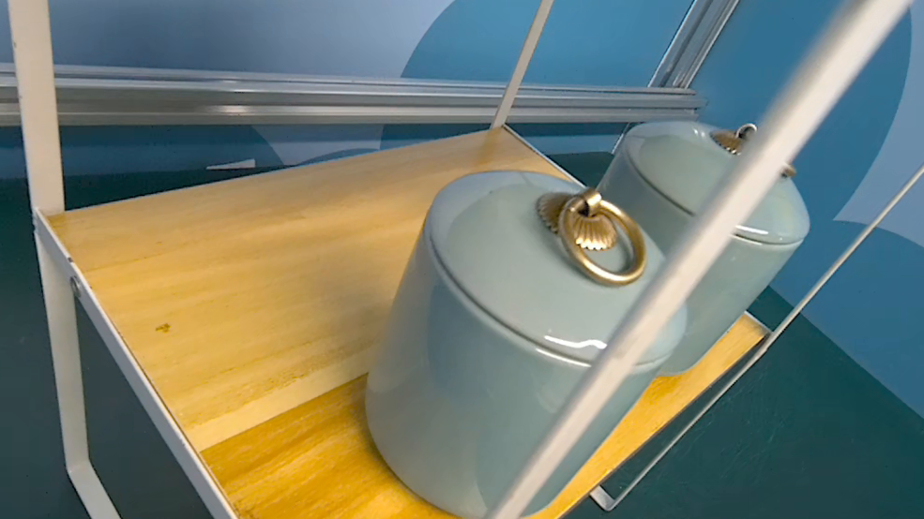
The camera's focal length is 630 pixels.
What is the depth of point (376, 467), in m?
0.20
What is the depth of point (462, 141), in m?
0.38
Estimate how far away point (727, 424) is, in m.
0.52
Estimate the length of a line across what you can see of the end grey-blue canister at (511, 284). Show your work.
True size ≈ 9.4 cm
Endpoints: (389, 465), (579, 186)
Size in the image = sqrt((579 - 389)^2 + (465 - 186)^2) = 338 px
